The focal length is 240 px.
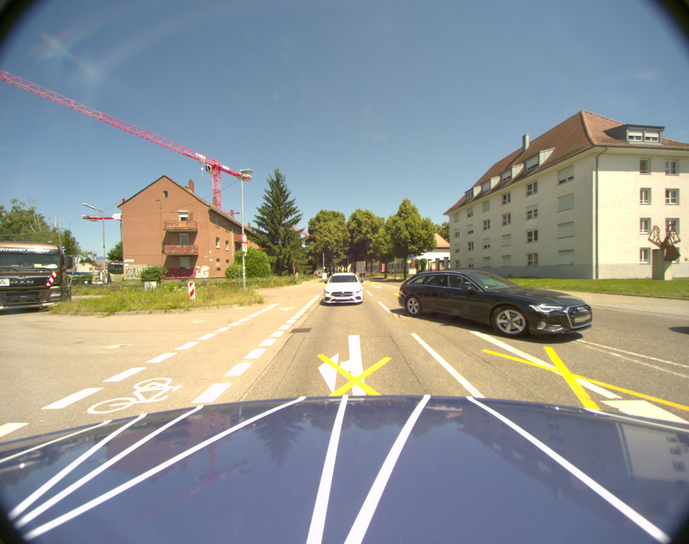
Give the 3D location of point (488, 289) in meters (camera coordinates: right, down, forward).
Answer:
(4.07, 0.42, 6.93)

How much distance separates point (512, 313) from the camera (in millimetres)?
5224

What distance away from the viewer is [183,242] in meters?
31.6

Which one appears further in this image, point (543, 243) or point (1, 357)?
point (543, 243)

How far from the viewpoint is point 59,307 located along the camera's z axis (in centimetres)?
1066

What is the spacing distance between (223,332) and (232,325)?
981 mm

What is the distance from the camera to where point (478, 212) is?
36888 millimetres

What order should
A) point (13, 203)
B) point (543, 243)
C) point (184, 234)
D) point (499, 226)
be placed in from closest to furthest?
point (543, 243) < point (184, 234) < point (499, 226) < point (13, 203)

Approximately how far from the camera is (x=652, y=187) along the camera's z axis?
71.5 ft

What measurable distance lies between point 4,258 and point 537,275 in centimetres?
4121

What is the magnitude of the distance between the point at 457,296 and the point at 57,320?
50.1 feet

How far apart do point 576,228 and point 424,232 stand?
14.1 meters

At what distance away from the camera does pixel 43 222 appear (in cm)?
3817

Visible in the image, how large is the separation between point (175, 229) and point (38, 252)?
55.5ft

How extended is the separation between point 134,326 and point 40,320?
5.59 meters

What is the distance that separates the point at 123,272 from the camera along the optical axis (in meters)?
27.5

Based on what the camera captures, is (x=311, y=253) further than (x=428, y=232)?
Yes

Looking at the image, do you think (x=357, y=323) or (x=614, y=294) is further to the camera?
(x=614, y=294)

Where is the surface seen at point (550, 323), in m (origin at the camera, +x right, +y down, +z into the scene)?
(3.75, 0.88, 4.43)

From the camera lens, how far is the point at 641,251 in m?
21.8

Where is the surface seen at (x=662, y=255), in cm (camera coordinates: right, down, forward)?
(2428, -147, 1857)

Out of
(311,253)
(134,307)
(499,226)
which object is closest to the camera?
(134,307)

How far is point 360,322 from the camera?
305 inches
